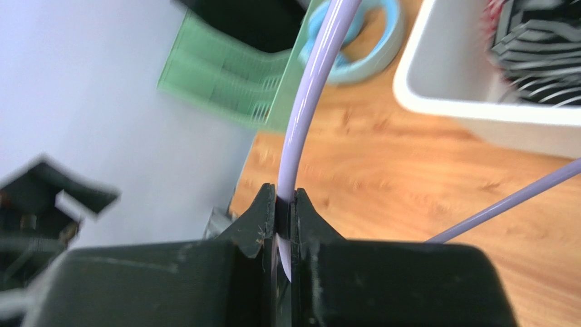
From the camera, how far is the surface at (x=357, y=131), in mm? 537
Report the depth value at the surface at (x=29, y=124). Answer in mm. 611
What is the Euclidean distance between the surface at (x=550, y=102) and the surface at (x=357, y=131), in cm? 28.9
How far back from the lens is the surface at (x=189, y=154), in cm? 80.4
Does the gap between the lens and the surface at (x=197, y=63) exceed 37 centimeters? yes
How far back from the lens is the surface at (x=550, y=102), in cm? 27.3
